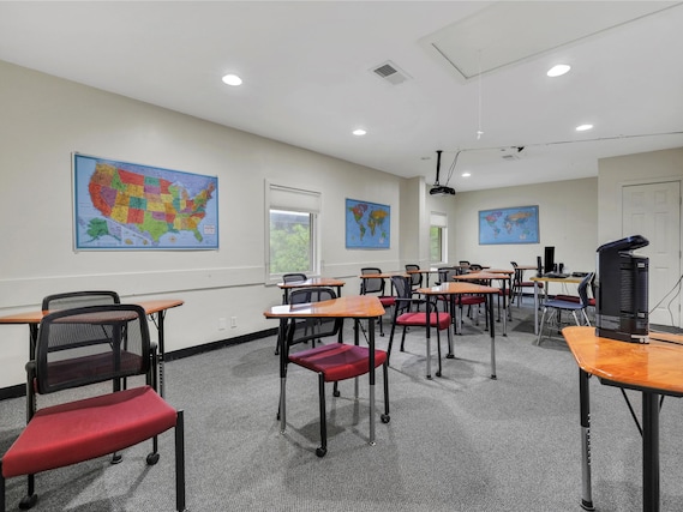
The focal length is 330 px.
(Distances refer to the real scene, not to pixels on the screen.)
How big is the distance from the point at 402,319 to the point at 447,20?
8.29 ft

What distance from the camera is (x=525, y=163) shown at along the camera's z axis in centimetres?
638

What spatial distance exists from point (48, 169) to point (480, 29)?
152 inches

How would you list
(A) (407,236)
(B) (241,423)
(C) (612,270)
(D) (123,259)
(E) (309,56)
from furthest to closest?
(A) (407,236) > (D) (123,259) > (E) (309,56) > (B) (241,423) > (C) (612,270)

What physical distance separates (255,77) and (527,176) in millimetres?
6720

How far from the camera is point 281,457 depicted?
2.00m

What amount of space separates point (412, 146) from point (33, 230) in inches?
189

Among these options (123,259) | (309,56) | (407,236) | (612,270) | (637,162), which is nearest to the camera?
(612,270)

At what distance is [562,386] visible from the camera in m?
2.92

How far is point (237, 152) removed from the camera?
177 inches

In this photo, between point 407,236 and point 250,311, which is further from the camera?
point 407,236

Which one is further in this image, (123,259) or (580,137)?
(580,137)

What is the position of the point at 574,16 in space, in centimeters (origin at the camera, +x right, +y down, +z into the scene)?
(162, -166, 228)

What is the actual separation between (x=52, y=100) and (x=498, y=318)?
22.0 feet

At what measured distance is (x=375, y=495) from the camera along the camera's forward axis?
1.68 m

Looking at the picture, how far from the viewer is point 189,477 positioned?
72.0 inches

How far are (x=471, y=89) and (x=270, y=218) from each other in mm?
3091

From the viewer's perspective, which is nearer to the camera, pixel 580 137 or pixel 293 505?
pixel 293 505

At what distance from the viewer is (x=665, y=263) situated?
17.4 feet

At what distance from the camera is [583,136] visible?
4.79 metres

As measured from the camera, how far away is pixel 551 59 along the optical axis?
9.25 feet

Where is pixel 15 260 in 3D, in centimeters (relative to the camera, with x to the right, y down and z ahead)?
(-281, 4, 290)

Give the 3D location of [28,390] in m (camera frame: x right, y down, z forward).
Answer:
(-1.51, 0.65, 1.62)
